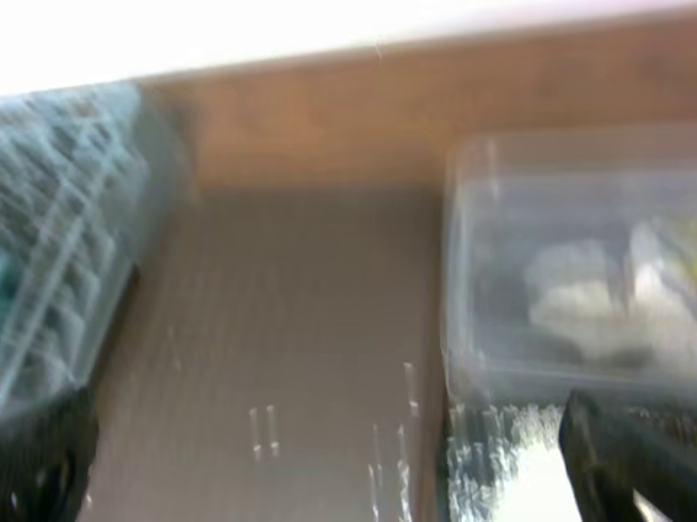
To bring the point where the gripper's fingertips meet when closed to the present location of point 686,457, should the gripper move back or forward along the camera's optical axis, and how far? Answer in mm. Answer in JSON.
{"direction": "back", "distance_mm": 25}

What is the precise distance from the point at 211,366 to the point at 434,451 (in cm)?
20.3

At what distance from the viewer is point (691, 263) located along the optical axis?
34.7 cm

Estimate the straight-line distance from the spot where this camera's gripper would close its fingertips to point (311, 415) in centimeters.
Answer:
29.5

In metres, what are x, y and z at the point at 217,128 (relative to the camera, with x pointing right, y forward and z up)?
(-0.161, 0.566, 0.163)

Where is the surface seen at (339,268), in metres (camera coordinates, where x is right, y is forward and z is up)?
(-0.010, 0.432, -0.007)

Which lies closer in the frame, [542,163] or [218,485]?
[218,485]

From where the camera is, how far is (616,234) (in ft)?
1.189

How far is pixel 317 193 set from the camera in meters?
0.476

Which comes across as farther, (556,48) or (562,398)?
(556,48)

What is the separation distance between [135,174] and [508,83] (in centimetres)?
39.4

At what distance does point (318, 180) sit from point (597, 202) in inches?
10.27

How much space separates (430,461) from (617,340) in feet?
0.513

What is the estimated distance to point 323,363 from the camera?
0.394 meters

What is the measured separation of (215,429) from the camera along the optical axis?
0.386m

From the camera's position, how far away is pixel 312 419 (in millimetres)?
373

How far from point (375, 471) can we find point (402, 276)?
160mm

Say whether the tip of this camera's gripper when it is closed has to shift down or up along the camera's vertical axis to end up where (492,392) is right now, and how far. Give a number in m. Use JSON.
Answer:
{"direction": "down", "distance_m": 0.063}

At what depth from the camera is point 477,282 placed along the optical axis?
391 millimetres

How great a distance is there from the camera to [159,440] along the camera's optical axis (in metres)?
0.392

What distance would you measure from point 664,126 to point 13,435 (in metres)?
0.512

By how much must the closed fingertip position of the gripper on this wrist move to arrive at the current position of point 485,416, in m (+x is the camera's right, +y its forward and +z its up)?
(0.104, 0.253, -0.079)

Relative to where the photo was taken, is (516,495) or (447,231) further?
(447,231)

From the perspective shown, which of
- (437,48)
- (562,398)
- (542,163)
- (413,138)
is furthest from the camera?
(437,48)

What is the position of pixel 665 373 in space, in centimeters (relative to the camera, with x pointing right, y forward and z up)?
(20.7, 31.8, -7.4)

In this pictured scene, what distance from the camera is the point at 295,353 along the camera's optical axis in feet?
1.322

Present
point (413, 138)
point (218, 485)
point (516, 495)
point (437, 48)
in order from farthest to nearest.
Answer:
point (437, 48), point (413, 138), point (218, 485), point (516, 495)
